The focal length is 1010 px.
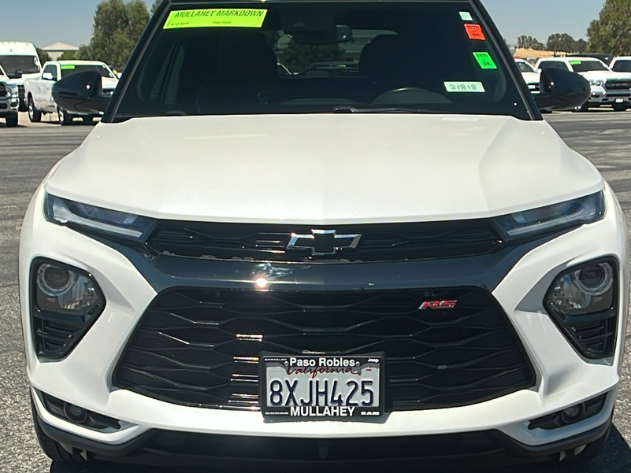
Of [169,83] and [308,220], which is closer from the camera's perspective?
[308,220]

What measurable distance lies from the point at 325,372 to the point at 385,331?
205mm

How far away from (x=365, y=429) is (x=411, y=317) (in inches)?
13.5

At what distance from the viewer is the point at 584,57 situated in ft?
126

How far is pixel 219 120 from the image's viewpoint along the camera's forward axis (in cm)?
409

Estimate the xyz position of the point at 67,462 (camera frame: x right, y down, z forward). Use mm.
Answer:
(-842, 767, 3413)

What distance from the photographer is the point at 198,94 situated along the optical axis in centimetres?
451

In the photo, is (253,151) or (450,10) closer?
(253,151)

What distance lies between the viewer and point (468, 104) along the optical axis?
14.4 ft

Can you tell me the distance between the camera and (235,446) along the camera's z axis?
290 cm

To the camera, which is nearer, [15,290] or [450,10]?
[450,10]

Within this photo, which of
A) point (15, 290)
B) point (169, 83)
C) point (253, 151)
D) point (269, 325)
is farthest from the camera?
point (15, 290)

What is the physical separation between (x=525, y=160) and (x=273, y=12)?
1.85 metres

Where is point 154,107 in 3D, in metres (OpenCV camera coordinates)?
(-0.70, -0.56, 4.44)

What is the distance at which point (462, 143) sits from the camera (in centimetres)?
359

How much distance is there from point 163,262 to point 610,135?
2002cm

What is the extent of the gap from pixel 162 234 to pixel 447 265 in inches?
32.4

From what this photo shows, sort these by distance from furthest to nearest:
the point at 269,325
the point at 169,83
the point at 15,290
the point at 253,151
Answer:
the point at 15,290 → the point at 169,83 → the point at 253,151 → the point at 269,325

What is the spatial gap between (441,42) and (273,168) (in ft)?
6.14

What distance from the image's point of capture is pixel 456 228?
2.92 meters

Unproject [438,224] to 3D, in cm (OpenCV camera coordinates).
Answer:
(35, -3, 291)

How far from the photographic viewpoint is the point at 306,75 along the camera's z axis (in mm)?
4602

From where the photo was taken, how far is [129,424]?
2948 mm
